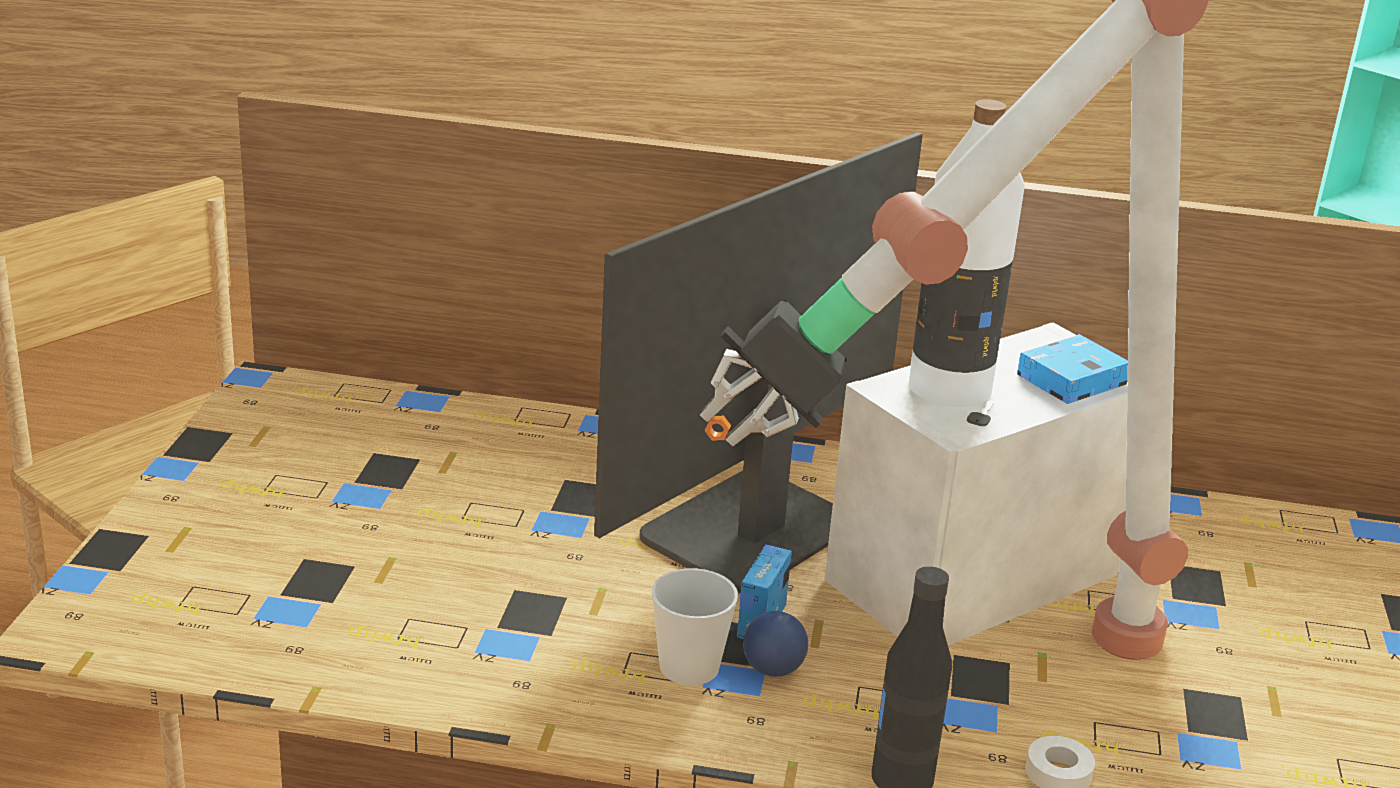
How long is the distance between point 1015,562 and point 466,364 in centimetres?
83.6

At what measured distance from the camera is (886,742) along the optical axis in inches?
65.42

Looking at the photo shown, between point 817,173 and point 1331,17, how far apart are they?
9.645 ft

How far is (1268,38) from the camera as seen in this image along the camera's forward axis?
4.41m

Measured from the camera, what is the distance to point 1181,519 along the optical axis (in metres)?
2.15

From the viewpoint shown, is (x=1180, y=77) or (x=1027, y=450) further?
(x=1027, y=450)

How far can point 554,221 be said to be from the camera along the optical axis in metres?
2.27

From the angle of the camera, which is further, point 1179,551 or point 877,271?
point 1179,551

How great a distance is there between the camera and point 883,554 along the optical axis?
6.202 feet

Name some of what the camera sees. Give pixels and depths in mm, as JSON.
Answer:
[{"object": "nut", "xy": [723, 423], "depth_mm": 1583}, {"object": "ball", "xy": [775, 643], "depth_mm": 1791}]

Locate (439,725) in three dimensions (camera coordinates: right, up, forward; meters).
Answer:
(-0.252, -0.320, 1.731)

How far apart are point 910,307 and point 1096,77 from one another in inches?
29.47

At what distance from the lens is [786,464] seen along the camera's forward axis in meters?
2.02

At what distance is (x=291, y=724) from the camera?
174.7cm

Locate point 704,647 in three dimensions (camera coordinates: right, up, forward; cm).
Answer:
(0.4, -25.2, 178.1)

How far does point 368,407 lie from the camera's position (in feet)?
7.45

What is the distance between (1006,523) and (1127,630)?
0.17 m

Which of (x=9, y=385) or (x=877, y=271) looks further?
(x=9, y=385)
